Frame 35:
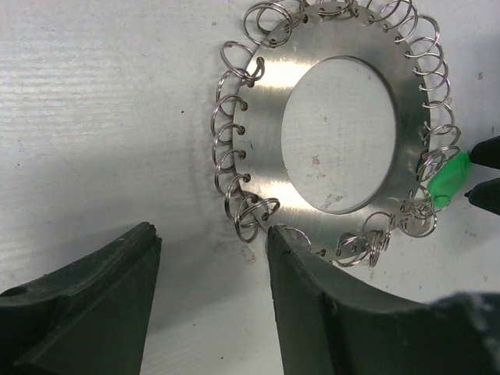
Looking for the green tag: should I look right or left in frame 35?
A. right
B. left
A
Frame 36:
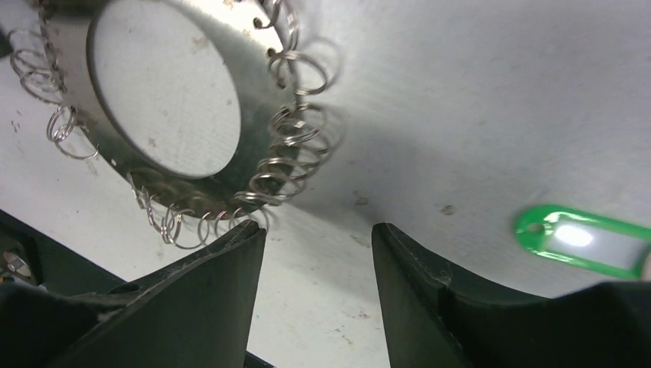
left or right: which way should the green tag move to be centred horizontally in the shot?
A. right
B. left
B
